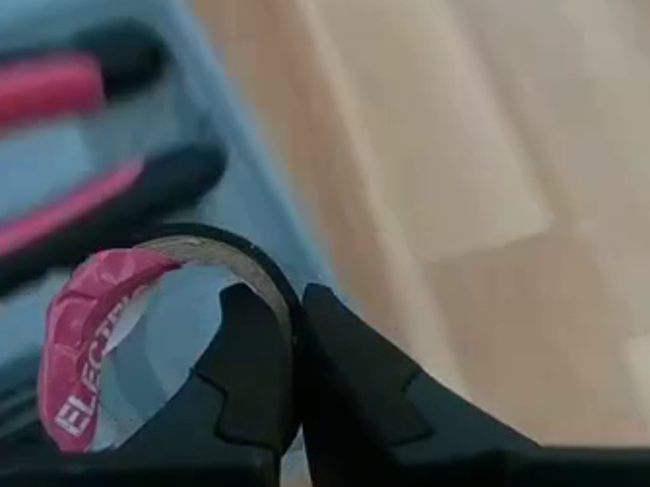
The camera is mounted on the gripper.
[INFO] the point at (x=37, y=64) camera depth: 13.8 centimeters.
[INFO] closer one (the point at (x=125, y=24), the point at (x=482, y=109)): The point at (x=125, y=24).
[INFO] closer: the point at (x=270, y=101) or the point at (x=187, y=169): The point at (x=187, y=169).
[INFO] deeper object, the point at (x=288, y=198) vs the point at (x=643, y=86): The point at (x=643, y=86).
